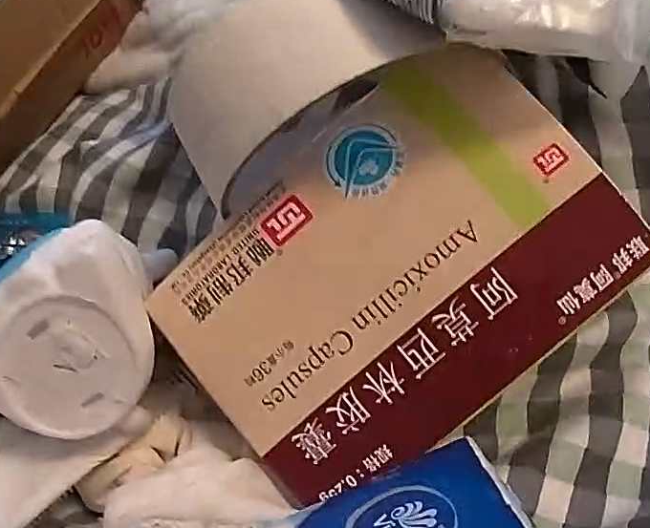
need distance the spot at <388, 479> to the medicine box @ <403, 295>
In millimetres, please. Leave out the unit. 40
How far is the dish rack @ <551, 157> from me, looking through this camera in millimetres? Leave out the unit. Dish rack not found.
